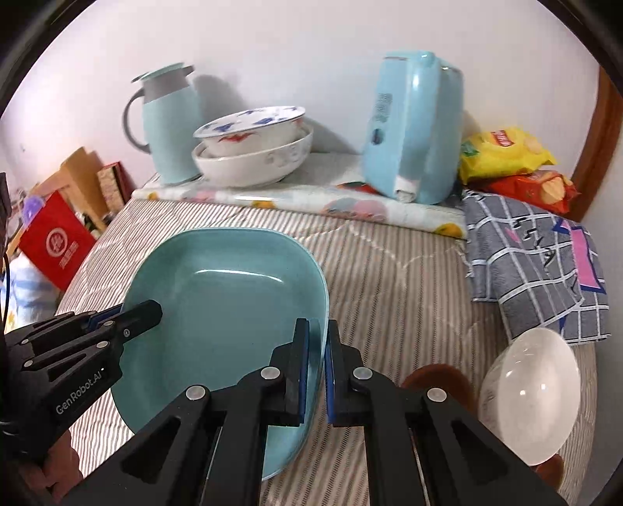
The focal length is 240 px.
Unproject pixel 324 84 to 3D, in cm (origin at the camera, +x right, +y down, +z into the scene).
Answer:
(1.5, -31.4, 33.1)

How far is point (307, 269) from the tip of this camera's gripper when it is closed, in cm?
3.5

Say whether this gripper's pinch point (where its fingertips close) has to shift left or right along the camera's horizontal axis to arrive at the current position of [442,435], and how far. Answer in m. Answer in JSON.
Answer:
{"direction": "right", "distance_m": 0.033}

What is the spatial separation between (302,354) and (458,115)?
0.32 metres

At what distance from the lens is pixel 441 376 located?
15.8 cm

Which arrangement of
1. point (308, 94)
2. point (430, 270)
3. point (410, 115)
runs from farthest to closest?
point (308, 94) → point (430, 270) → point (410, 115)

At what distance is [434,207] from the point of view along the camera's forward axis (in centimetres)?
27.0

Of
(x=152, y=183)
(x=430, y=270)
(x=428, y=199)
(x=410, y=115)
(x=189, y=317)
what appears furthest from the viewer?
(x=152, y=183)

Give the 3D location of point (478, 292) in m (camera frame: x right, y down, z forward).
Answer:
(0.173, 0.030, 0.213)

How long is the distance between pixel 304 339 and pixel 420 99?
222 mm

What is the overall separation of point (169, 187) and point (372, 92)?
400 mm

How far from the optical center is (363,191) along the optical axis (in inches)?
13.16

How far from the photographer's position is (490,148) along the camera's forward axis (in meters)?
0.26

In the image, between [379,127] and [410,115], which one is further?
[379,127]

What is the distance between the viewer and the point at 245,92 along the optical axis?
361mm

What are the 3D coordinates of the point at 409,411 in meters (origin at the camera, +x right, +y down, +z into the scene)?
(0.029, 0.046, 0.061)

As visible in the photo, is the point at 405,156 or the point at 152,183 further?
the point at 152,183

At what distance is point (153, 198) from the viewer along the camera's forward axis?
367mm

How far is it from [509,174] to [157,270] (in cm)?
44.6

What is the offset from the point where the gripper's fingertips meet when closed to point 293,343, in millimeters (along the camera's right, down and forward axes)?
(-11, -4, -35)

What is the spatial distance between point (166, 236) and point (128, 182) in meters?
0.56

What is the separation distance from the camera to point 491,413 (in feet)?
0.37

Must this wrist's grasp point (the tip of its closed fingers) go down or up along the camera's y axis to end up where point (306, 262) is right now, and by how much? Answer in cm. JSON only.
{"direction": "up", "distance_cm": 3.8}

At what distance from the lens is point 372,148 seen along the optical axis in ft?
0.95

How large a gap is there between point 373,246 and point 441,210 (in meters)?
0.10

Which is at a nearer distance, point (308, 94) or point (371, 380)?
point (371, 380)

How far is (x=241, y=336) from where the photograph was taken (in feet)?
0.45
